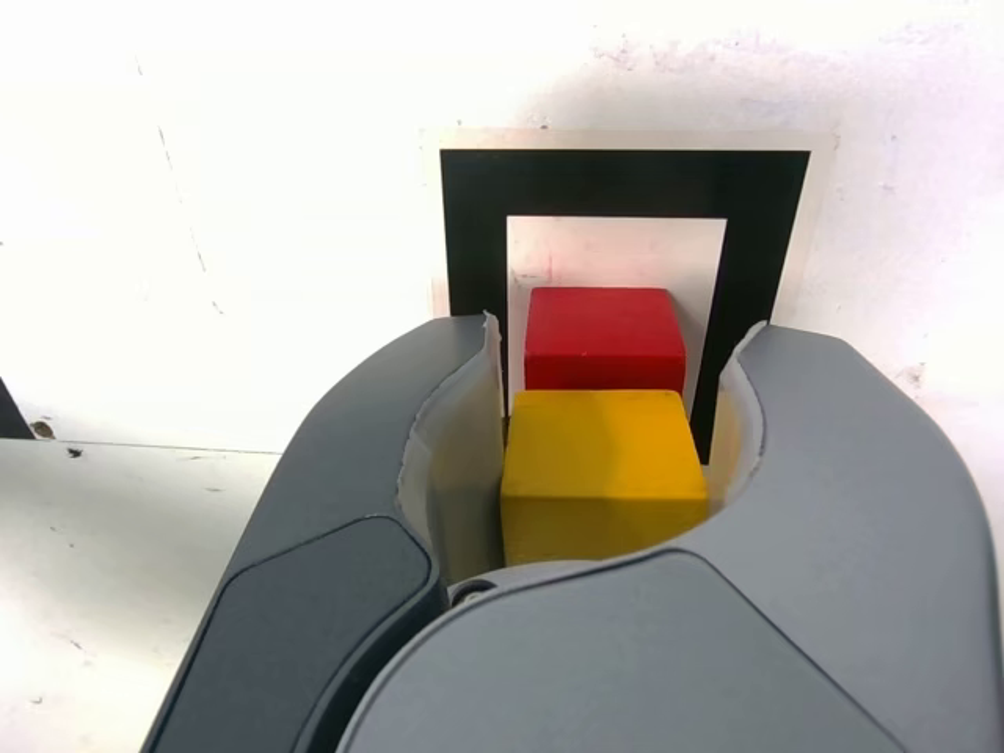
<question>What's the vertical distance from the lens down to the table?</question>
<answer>The camera is at 6.7 inches.</answer>
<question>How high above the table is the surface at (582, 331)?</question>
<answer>Its height is 1.1 inches.</answer>
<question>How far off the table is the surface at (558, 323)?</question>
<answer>Its height is 0.9 inches.</answer>
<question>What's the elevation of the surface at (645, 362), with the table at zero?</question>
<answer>Its height is 1.6 inches.</answer>
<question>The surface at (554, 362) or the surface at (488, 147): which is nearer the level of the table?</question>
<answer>It's the surface at (488, 147).</answer>
